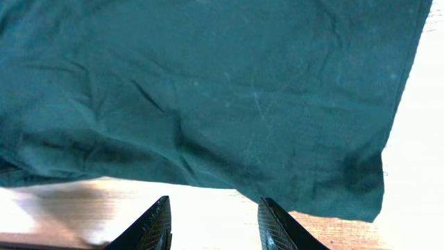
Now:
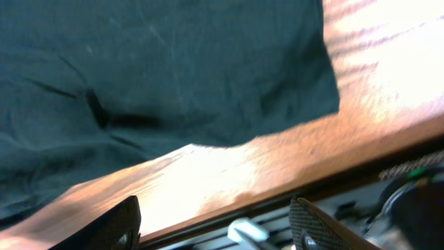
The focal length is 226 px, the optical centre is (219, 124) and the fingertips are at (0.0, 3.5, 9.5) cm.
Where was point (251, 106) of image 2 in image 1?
[304, 185]
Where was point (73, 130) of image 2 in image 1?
[150, 136]
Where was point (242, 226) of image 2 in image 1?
out of view
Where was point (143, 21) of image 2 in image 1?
[251, 86]
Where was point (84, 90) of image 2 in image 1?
[172, 109]
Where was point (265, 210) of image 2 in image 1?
out of view
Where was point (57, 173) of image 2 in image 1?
[111, 163]
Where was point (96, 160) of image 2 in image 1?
[148, 166]
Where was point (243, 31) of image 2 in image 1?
[323, 127]
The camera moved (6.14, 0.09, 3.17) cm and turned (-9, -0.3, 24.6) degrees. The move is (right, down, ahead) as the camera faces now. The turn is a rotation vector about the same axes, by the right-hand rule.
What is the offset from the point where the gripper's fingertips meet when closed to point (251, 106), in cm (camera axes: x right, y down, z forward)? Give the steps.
Match in image 1: (304, 185)
Lens distortion: small
Corrected for the turn = (304, 185) rotated by (9, 0.3, -24.6) degrees = (314, 109)
Shift in x = 314 - 251 = 63 px
Pixels from centre = 314 - 219 = 95 px
Depth = (focal length * move right - pixels from centre * move ahead) / shift = (226 * 6.14 - 95 * 3.17) / 63 = (1387.64 - 301.15) / 63 = 1086.49 / 63 = 17.2 cm
Right of the camera = (x - centre x) * depth / focal length = (251 - 219) * 17.2 / 226 = 2.4 cm
Down from the camera = (y - centre y) * depth / focal length = (106 - 124) * 17.2 / 226 = -1.4 cm
From the fingertips = (right, down, depth) - fingertips = (2.4, -1.4, 17.2) - (0.0, 3.5, 9.5) = (2.4, -4.9, 7.7) cm
If I closed now, would that point be between the fingertips? no
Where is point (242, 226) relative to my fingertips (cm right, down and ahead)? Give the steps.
Match in image 1: out of view, so can't triangulate
Depth ~ 25.2 cm
Right of the camera = (x - centre x) * depth / focal length = (242 - 219) * 25.2 / 226 = 2.6 cm
Down from the camera = (y - centre y) * depth / focal length = (226 - 124) * 25.2 / 226 = 11.4 cm
From the fingertips = (right, down, depth) - fingertips = (2.6, 11.4, 25.2) - (0.0, 3.5, 9.5) = (2.6, 7.9, 15.7) cm
If I closed now, would that point be between the fingertips? no
